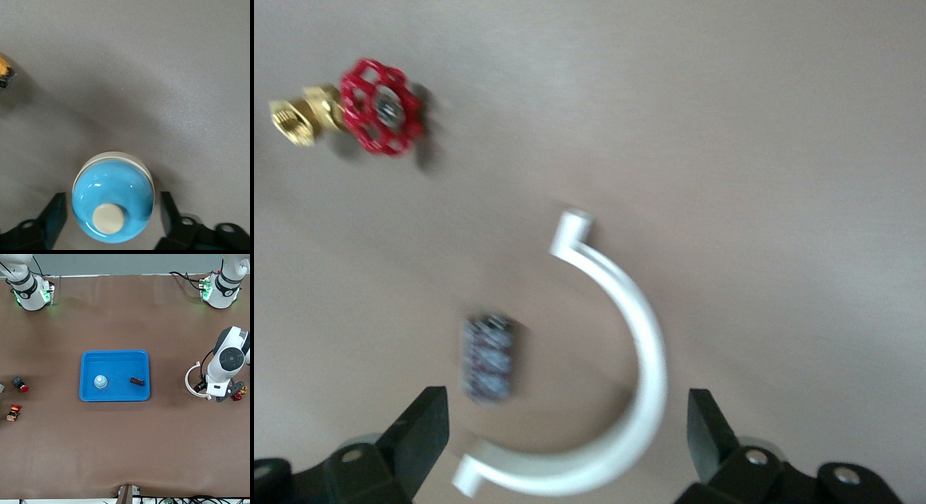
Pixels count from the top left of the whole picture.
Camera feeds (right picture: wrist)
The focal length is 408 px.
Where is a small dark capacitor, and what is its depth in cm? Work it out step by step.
Pixel: (490, 358)
Edges: (485, 402), (490, 313)
Size in pixels = sqrt((490 - 485)^2 + (402 - 313)^2) = 89 px
True size: about 5.4 cm
Depth = focal length * true size / size in pixels = 408 * 5.4 / 89 = 24.8 cm
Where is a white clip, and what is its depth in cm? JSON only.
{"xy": [643, 348], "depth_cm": 23.0}
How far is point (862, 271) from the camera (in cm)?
22.4
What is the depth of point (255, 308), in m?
0.297
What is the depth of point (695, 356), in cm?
24.9
